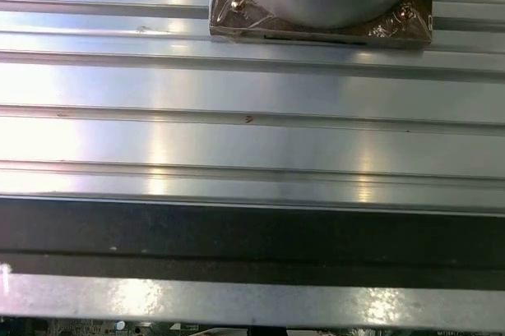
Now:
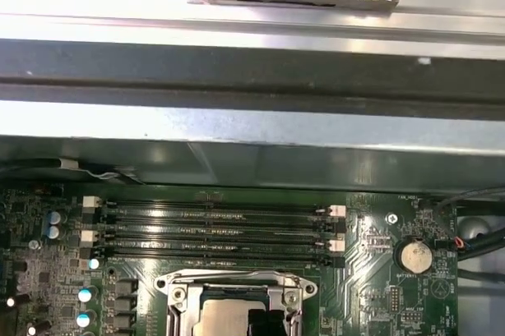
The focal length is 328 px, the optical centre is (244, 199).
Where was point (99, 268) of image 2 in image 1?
[125, 328]
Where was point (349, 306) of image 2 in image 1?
out of view
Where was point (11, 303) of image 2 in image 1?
out of view
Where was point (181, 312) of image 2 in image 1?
out of view
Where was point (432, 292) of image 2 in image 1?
out of view
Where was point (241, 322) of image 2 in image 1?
out of view
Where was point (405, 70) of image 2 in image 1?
moved
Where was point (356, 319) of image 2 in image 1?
out of view
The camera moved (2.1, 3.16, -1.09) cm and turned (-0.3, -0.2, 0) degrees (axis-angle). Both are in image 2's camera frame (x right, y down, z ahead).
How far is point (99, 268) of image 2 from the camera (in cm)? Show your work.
In image 1: (125, 328)
Lens distortion: small
With the camera's turn undone = (125, 328) rotated by (0.3, 0.2, 0) degrees = (127, 326)
Parallax in y = 326 - 268 = 58 px
Pixels from centre = 326 - 199 = 127 px
Depth = (focal length · move down - pixels from centre · move ahead) / parallax = (328 · 3.16 - 127 · (-1.09)) / 58 = (1036.48 - (-138.43)) / 58 = 1174.91 / 58 = 20.3 cm
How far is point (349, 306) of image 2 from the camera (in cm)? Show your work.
In image 1: out of view, so can't triangulate
Depth by eye ≈ 20.6 cm
